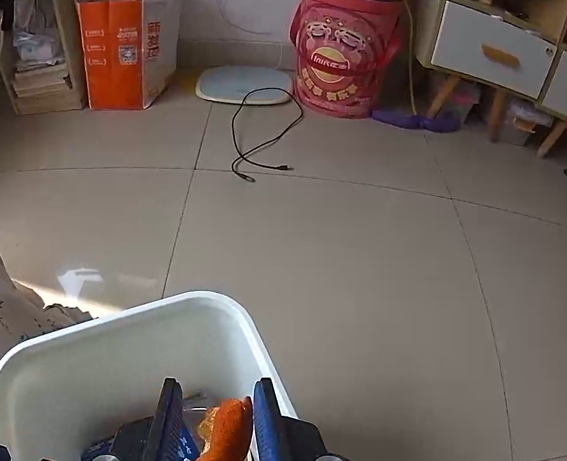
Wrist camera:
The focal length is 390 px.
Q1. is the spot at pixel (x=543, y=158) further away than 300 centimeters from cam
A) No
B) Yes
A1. A) No

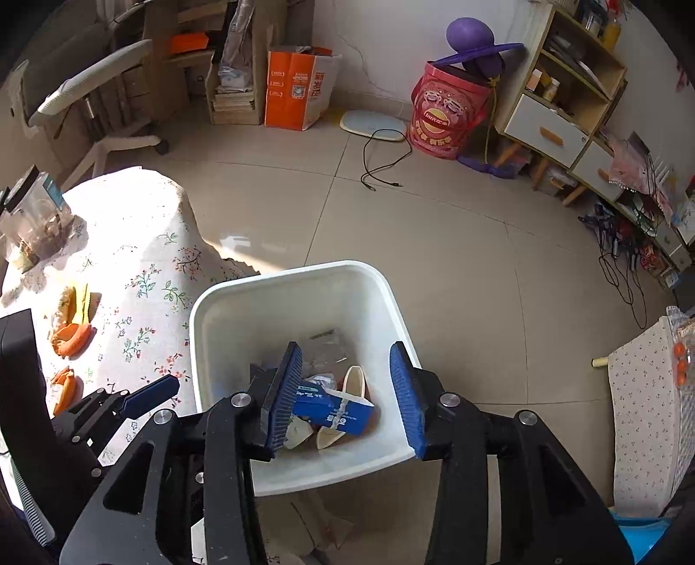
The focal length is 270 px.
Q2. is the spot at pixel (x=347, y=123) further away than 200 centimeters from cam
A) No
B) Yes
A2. A) No

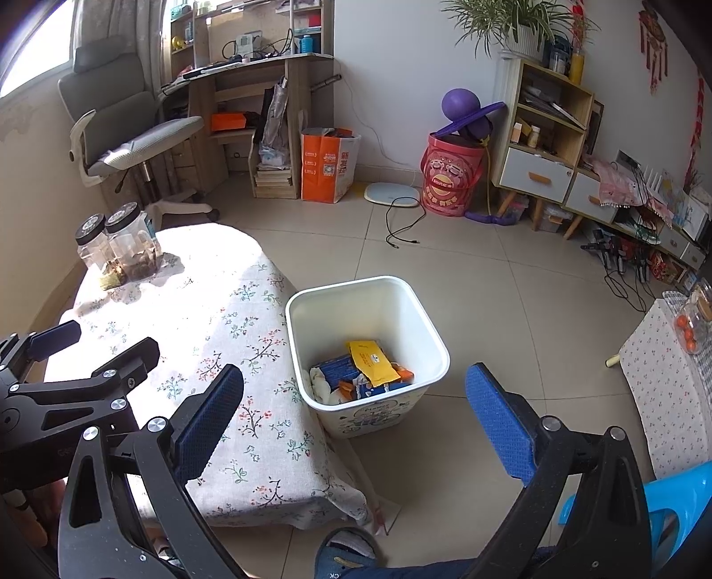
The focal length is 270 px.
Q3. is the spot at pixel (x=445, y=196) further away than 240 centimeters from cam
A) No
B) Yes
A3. A) No

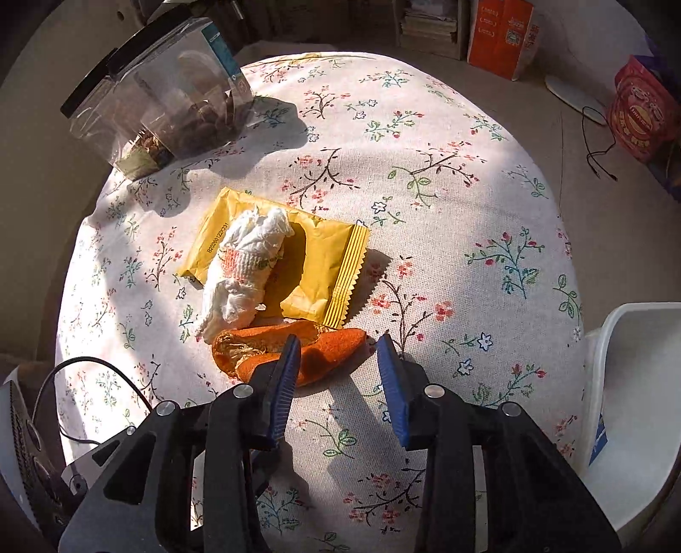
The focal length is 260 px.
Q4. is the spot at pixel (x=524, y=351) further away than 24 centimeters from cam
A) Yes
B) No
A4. B) No

